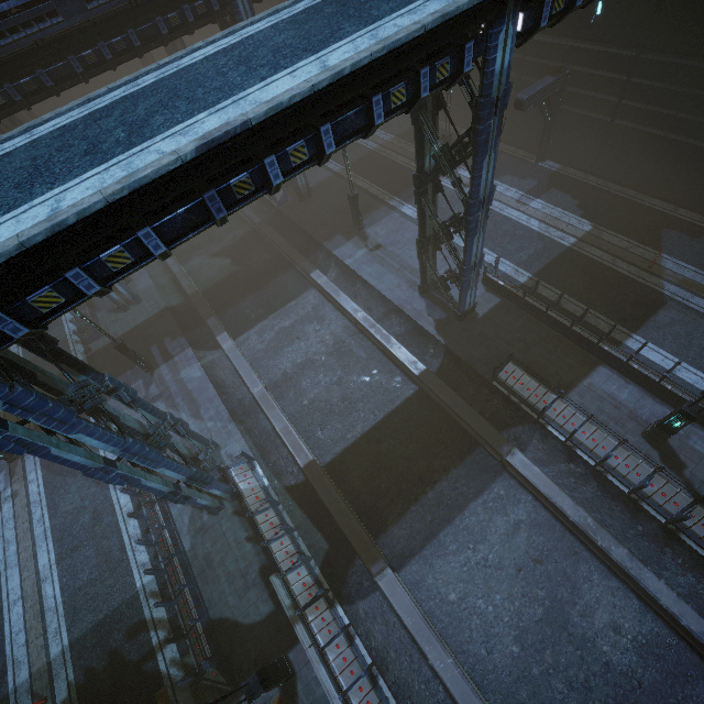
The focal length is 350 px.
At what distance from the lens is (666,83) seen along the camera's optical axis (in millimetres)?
16156

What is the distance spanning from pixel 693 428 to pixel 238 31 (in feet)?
62.4

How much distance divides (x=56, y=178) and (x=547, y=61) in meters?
24.5

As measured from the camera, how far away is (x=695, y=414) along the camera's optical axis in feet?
35.6

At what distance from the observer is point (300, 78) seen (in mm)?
6160

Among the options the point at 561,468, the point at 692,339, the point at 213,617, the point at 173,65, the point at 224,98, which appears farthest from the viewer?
the point at 692,339

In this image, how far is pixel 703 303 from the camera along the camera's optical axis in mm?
15398

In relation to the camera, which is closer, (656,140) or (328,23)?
(328,23)

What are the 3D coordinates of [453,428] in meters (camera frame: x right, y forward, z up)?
(4.51, 15.62, -3.39)

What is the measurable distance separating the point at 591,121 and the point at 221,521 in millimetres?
27327

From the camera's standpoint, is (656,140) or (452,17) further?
(656,140)

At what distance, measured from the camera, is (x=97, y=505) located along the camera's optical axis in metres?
15.7

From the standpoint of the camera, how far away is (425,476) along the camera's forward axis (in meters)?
14.8

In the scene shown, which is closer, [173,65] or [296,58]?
[296,58]

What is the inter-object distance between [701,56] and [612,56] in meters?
3.49

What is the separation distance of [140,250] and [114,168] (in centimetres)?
138

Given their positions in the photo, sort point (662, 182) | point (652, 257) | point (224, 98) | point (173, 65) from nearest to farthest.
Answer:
point (224, 98) < point (173, 65) < point (652, 257) < point (662, 182)

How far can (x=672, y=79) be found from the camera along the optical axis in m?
15.8

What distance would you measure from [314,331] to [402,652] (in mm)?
14462

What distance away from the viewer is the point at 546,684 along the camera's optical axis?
10852 millimetres

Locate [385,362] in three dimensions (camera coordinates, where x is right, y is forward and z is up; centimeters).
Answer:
(172, 1809, -54)

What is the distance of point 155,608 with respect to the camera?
13.0m

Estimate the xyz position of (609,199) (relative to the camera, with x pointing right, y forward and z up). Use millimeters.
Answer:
(14462, 19734, 8541)
